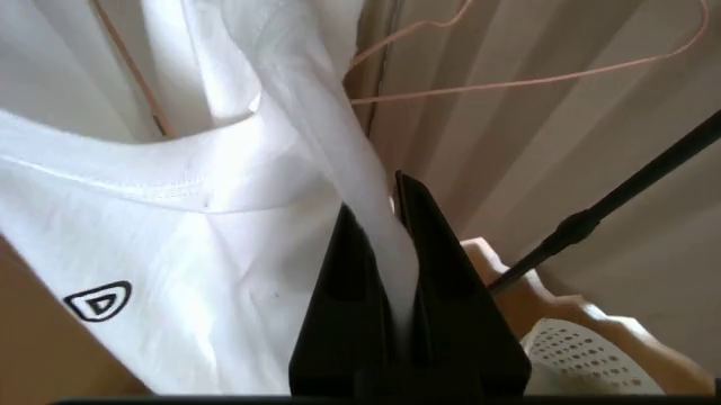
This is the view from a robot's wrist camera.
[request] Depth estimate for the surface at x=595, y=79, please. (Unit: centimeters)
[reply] 70.2
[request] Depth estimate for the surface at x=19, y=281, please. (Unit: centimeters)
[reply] 102.4
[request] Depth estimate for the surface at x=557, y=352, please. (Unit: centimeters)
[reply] 110.0
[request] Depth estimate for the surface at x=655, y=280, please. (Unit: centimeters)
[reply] 103.8
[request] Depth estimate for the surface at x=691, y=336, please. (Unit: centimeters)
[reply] 116.0
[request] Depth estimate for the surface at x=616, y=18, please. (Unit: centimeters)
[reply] 61.1
